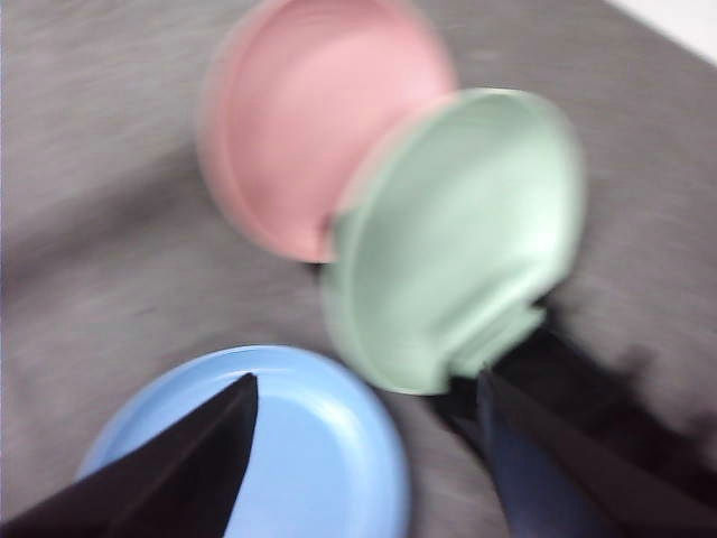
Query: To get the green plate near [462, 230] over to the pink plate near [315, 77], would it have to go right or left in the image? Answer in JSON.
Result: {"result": "left"}
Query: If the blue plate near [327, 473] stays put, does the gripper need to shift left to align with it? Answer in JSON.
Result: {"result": true}
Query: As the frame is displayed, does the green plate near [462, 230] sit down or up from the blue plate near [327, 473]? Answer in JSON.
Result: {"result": "up"}
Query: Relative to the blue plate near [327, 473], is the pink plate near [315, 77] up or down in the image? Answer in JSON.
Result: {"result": "up"}
